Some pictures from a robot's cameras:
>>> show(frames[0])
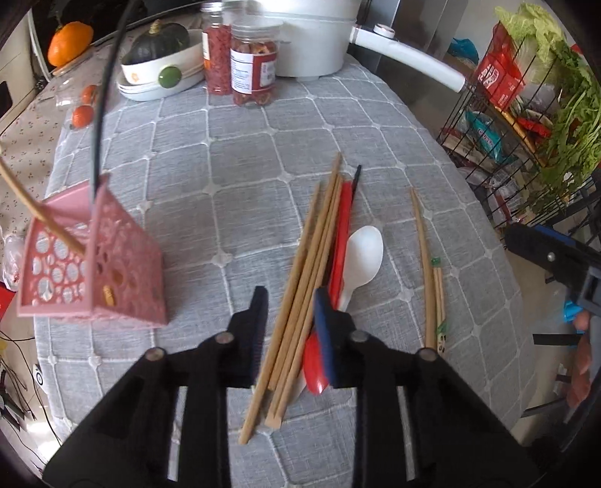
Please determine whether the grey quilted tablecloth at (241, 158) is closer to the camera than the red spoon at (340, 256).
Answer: no
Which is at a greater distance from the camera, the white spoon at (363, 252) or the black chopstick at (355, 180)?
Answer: the black chopstick
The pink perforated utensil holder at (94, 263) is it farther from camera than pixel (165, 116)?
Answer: no
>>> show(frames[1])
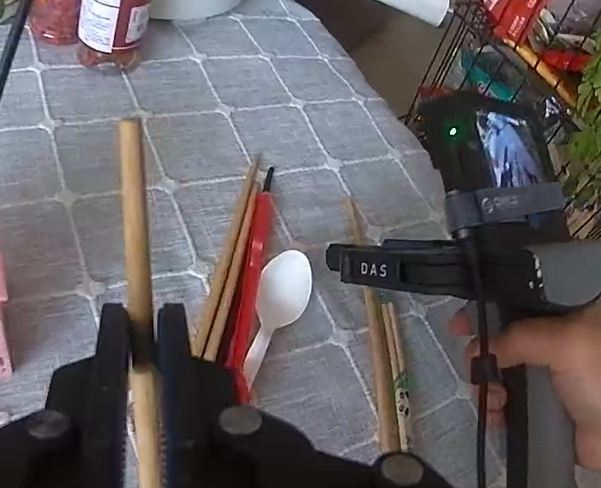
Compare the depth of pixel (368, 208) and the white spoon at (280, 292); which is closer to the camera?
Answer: the white spoon at (280, 292)
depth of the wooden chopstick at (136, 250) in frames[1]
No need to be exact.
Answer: 131 mm
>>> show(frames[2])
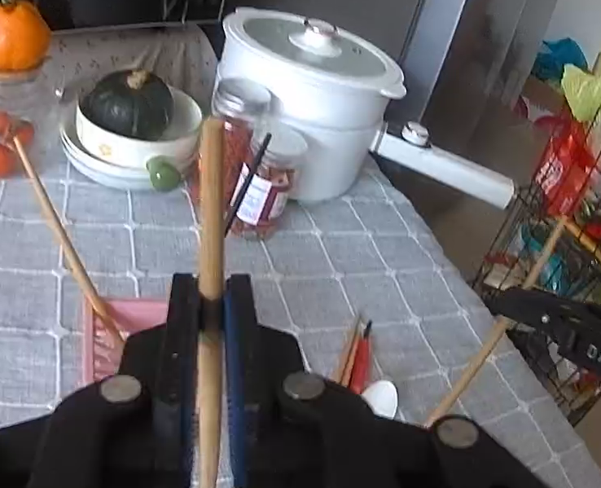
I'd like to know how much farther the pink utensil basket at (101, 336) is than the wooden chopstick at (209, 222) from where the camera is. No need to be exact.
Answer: 169 mm
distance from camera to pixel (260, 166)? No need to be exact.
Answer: 502 mm
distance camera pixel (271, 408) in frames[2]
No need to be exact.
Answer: 84 mm
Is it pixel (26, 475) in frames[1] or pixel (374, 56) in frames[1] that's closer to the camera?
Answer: pixel (26, 475) in frames[1]
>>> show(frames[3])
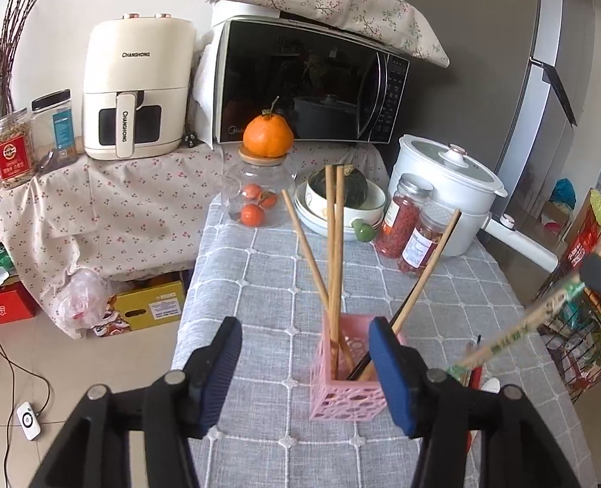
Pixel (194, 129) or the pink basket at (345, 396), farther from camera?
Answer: pixel (194, 129)
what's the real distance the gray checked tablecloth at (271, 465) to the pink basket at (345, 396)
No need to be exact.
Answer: 103 mm
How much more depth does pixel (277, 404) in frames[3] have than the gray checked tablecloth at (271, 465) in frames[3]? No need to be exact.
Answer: 55 mm
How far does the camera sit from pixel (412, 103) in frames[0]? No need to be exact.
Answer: 910 mm
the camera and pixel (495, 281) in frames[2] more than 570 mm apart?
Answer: yes
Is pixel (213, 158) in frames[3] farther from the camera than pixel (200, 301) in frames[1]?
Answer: yes
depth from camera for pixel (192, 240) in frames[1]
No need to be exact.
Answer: 342 mm
